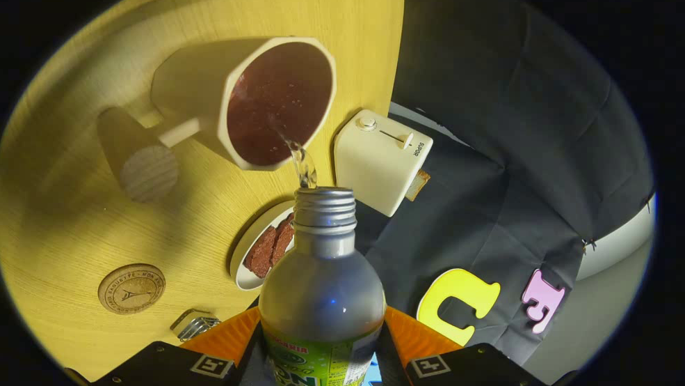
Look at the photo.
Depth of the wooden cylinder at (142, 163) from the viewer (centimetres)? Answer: The camera is 4.2 centimetres from the wooden cylinder at (142, 163).
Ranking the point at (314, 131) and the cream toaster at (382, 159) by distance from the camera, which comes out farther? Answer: I think the cream toaster at (382, 159).
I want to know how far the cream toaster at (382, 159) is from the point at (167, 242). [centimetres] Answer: Roughly 32.5 centimetres.
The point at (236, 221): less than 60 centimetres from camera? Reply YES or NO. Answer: YES
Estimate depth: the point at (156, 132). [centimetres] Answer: Roughly 5.5 centimetres from the viewpoint.
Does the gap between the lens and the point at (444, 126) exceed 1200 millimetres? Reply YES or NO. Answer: NO
